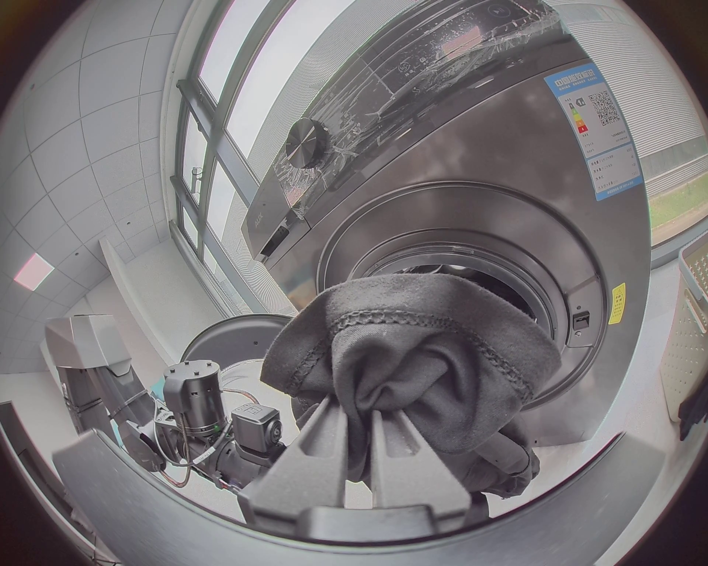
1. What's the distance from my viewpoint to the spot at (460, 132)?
12.1 cm
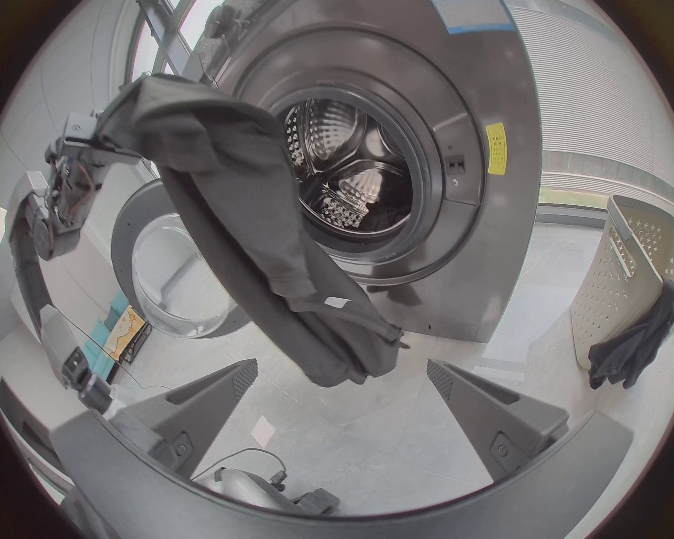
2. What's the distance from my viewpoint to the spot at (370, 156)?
47.5 cm
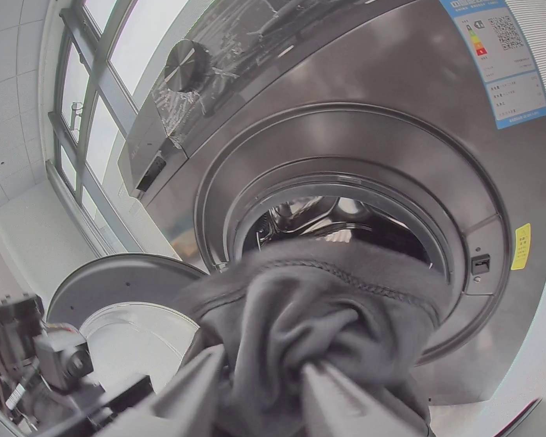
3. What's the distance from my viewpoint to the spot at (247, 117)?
19.7 cm
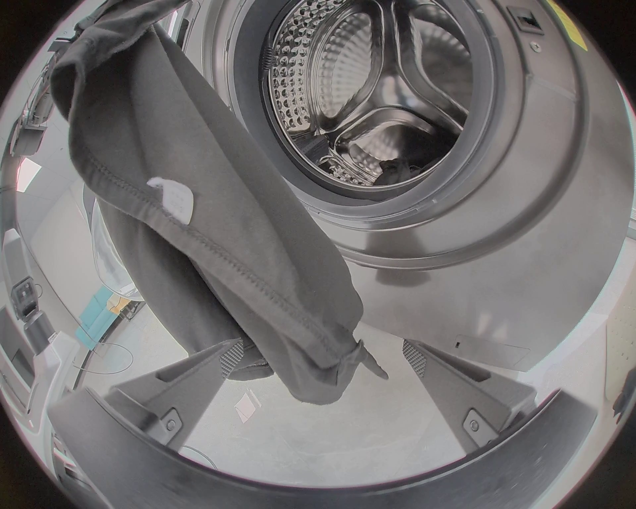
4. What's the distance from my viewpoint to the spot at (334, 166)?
46.6 cm
